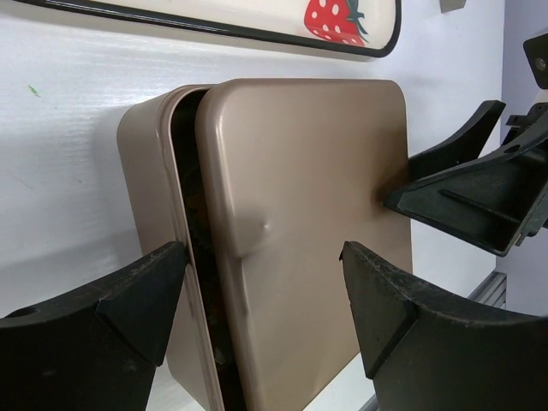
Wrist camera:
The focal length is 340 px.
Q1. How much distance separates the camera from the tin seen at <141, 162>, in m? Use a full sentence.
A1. Along the camera's viewing axis, the tin seen at <141, 162> is 0.154m out.

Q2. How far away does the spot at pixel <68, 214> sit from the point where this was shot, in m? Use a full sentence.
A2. The distance from the camera to the spot at pixel <68, 214> is 0.164m.

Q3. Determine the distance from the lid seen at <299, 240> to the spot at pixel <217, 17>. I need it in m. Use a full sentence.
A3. The Euclidean distance from the lid seen at <299, 240> to the spot at pixel <217, 17> measures 0.148m.

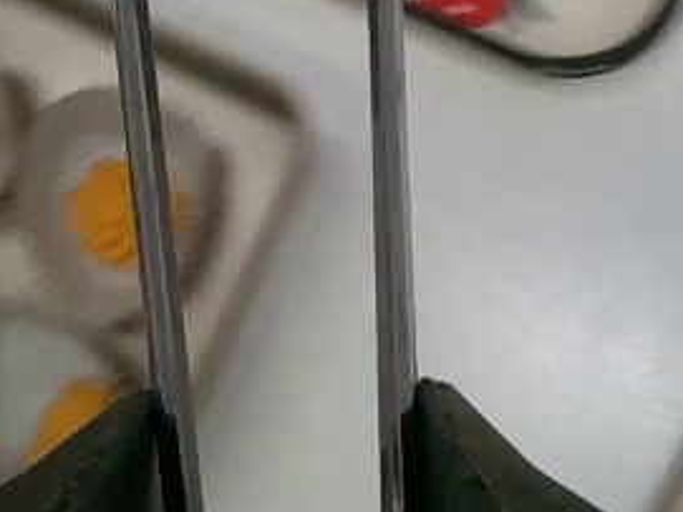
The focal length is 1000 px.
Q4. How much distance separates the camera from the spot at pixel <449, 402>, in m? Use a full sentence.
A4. Along the camera's viewing axis, the spot at pixel <449, 402> is 0.134m out.

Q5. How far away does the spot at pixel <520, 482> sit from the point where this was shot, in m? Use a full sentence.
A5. The distance from the camera to the spot at pixel <520, 482> is 0.102m.

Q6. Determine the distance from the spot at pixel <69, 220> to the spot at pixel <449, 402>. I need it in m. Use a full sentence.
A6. The Euclidean distance from the spot at pixel <69, 220> to the spot at pixel <449, 402> measures 0.252m.

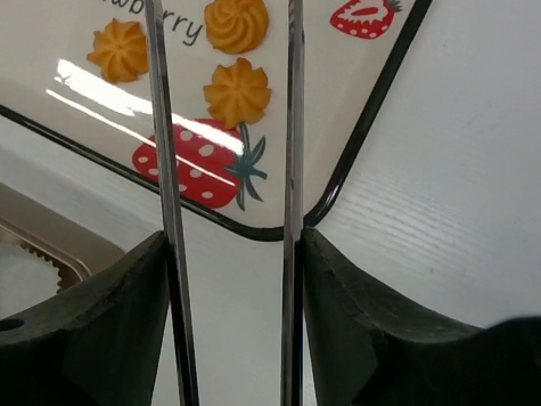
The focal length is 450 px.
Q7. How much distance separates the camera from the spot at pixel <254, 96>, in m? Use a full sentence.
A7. Along the camera's viewing axis, the spot at pixel <254, 96> is 0.284m out.

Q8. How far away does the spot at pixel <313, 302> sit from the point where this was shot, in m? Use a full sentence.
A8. The distance from the camera to the spot at pixel <313, 302> is 0.116m.

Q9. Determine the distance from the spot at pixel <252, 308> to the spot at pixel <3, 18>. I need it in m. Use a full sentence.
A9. The Euclidean distance from the spot at pixel <252, 308> to the spot at pixel <3, 18> measures 0.258m.

